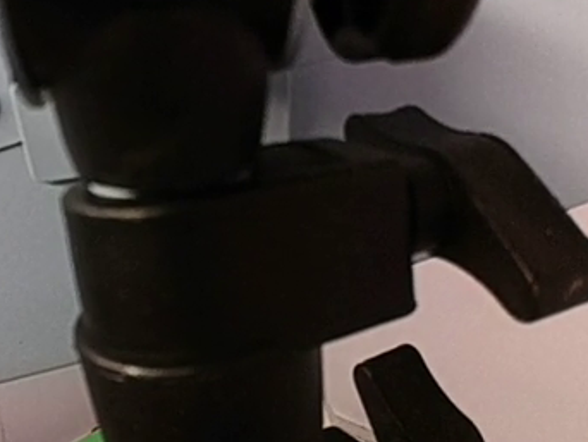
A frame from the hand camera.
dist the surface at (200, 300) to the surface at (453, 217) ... 3 cm
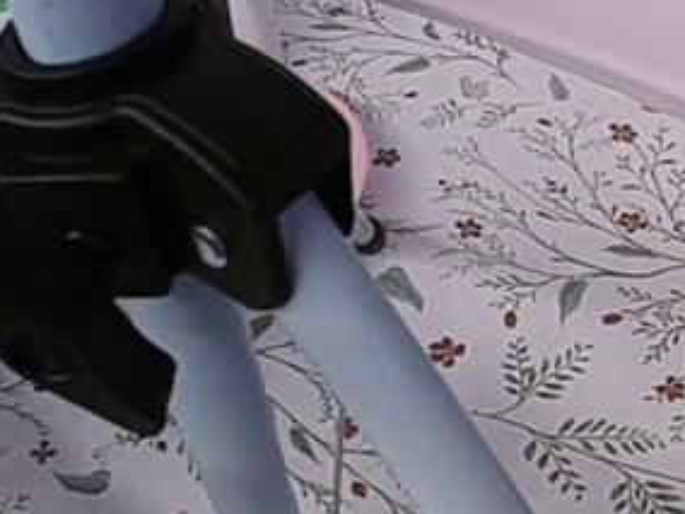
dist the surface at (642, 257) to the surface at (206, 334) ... 33 cm
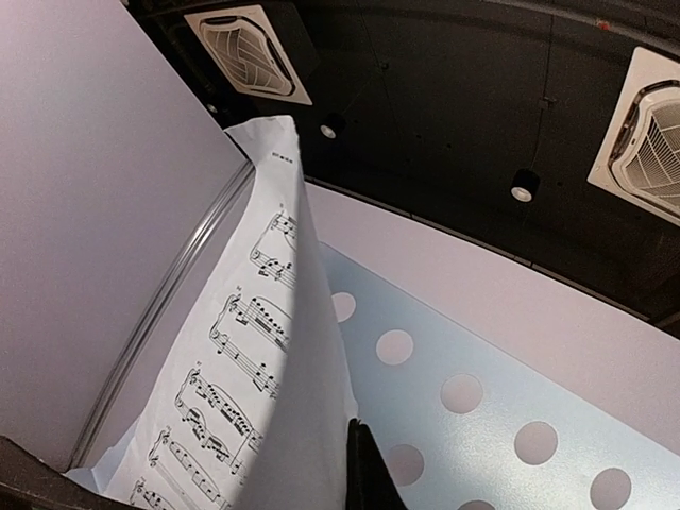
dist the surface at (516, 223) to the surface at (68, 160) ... 380 cm
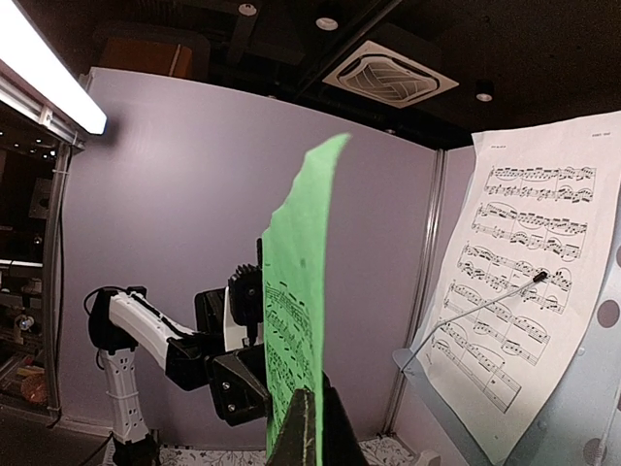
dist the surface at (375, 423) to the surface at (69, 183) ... 115 cm
